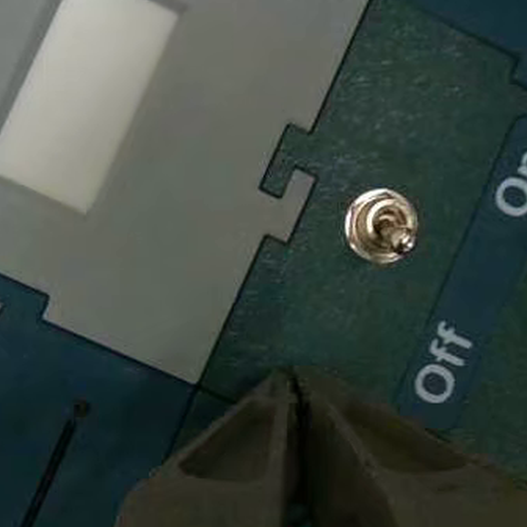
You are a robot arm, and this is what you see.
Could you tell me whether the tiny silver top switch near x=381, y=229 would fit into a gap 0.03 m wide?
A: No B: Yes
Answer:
B
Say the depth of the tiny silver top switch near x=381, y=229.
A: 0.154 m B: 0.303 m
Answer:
A
